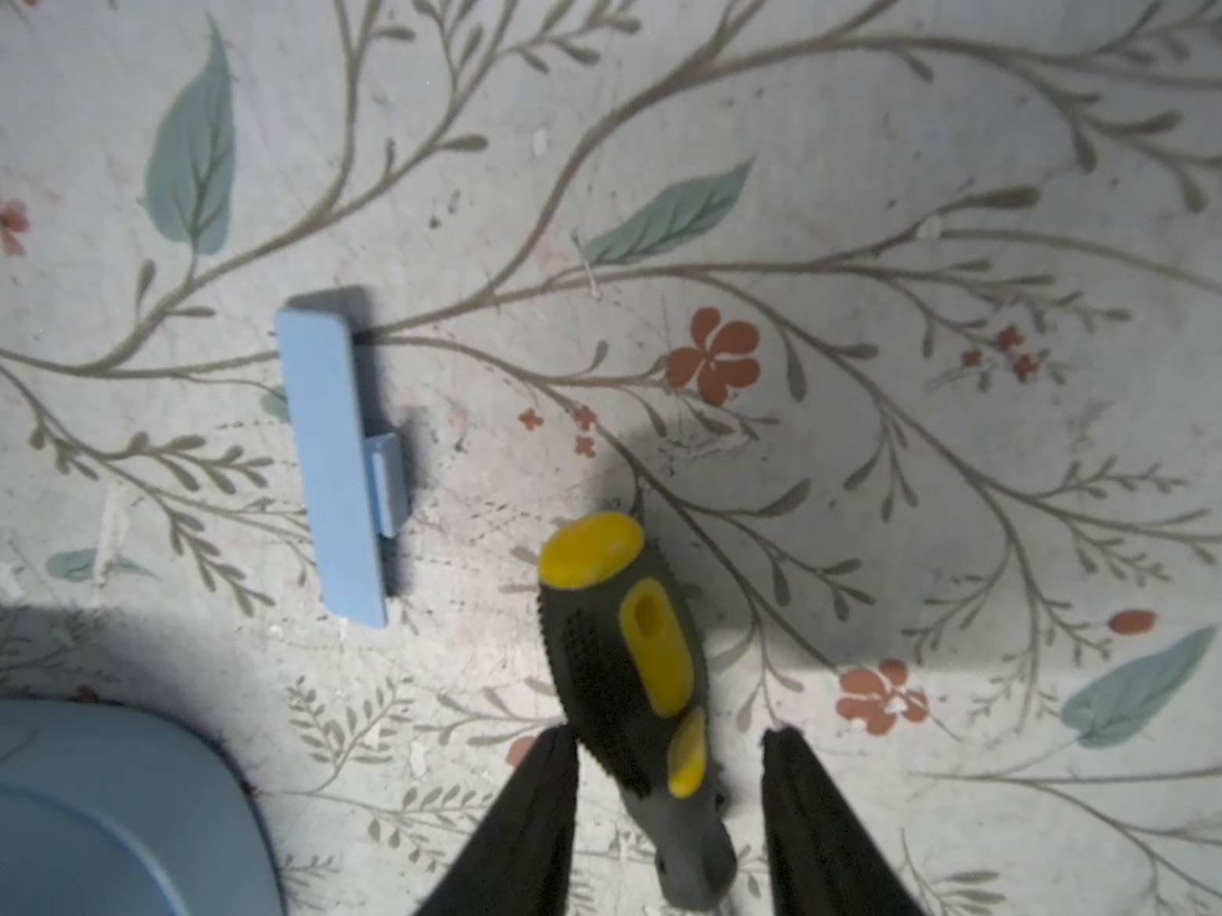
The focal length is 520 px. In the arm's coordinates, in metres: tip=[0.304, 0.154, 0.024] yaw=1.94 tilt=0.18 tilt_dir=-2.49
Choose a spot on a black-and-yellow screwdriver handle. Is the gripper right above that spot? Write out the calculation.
Black-and-yellow screwdriver handle: pixel (623, 643)
Going straight down, the gripper lands at: (679, 755)
Gap right in the image ≈ -0.010 m
Gap up in the image ≈ 0.022 m
Image right, in the arm's axes = (cos(yaw), sin(yaw)) = (cos(1.94), sin(1.94)) = (-0.361, 0.933)
Image up, in the arm's axes = (-sin(yaw), cos(yaw)) = (-0.933, -0.361)
Move = gap right × image right + gap up × image up = -0.010 × (-0.361, 0.933) + 0.022 × (-0.933, -0.361) = (-0.017, -0.017) m
New position = tip + move = (0.304, 0.154) + (-0.017, -0.017) = (0.287, 0.137) m
Distance to move = √((-0.017)² + (-0.017)²) = 0.024 m
Lined up (within 0.02 m)? 0.024 ≥ 0.02, so no
